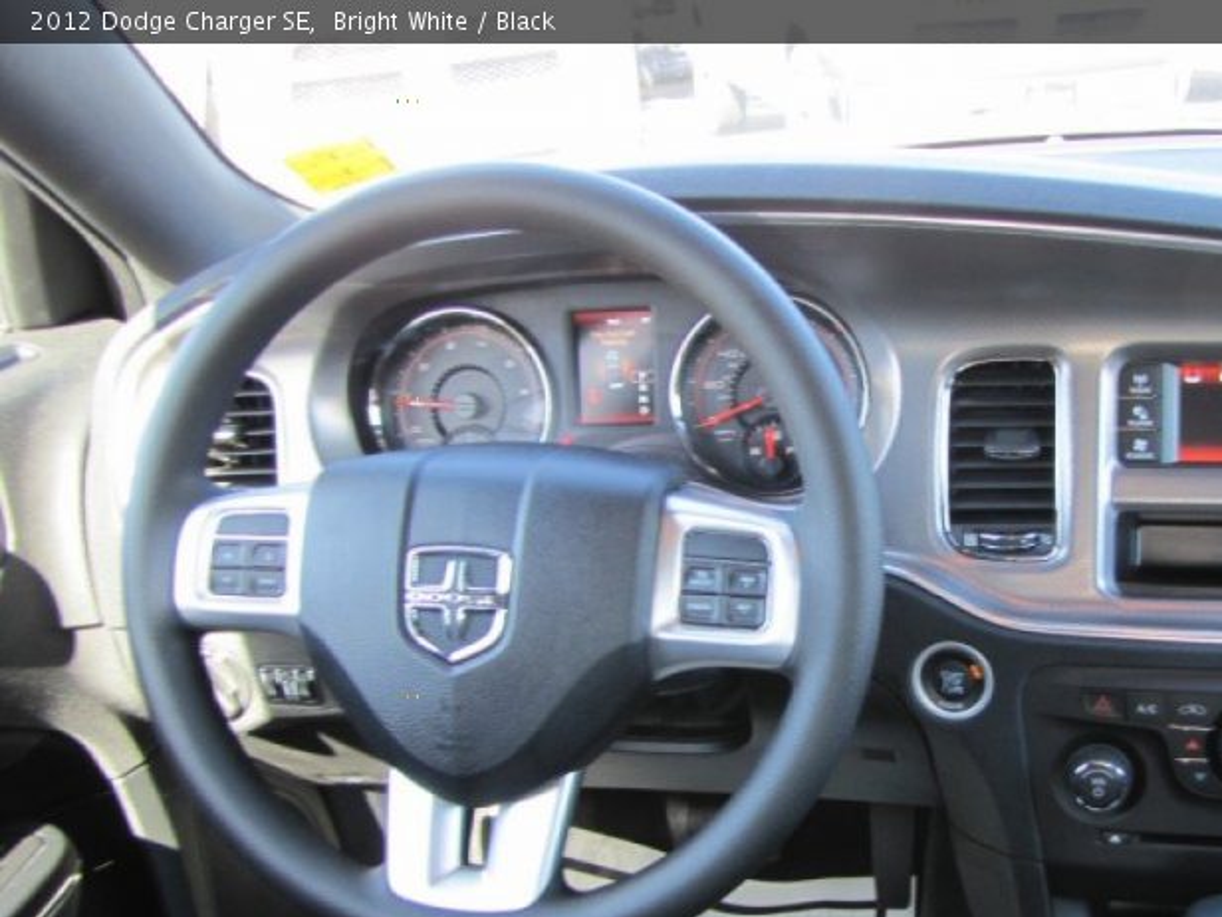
Tell me the width of the steering wheel horn pad in the real world. Give it in cm. Number only.
20.0
Please identify which of the instrument cluster and the steering wheel is nearest the camera.
steering wheel
How long is the instrument cluster in actual size, in cm? Number only.
30.8
Based on this photo, what's the distance between the instrument cluster @ (x=598, y=386) and the steering wheel horn pad @ (x=483, y=608), in cm? Number only.
26.1
Depth of the steering wheel horn pad from the viewer, in cm? Number only.
105.1
